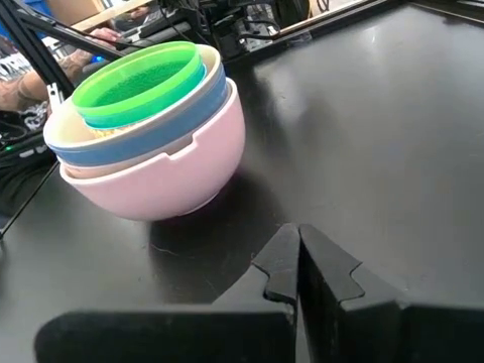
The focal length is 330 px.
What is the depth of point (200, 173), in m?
0.288
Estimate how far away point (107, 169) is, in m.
0.265
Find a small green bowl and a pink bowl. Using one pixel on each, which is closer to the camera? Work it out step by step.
Small green bowl: pixel (148, 80), depth ~ 35.7 cm
Pink bowl: pixel (168, 186), depth ~ 27.7 cm
Comparison: 27.7 < 35.7
Closer: pink bowl
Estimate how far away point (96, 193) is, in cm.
27.3
